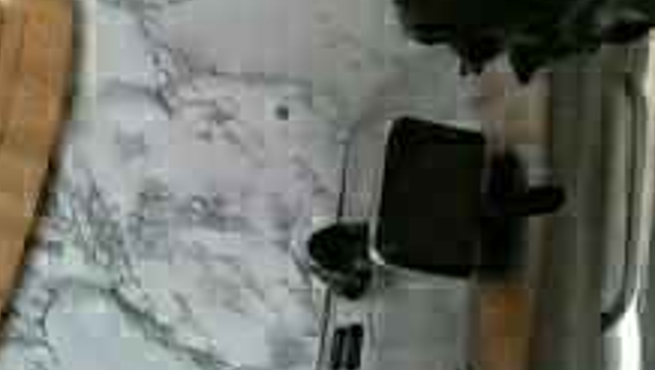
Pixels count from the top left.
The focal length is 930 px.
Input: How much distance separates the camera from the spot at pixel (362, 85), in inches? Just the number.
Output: 15.7
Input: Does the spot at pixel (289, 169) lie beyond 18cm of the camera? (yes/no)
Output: Yes.
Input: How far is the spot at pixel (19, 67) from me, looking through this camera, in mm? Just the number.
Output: 338
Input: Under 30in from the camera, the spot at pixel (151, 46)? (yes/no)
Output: Yes.
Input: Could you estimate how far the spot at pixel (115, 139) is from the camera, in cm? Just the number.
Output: 36.2
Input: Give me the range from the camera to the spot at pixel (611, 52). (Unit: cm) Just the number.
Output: 22.2
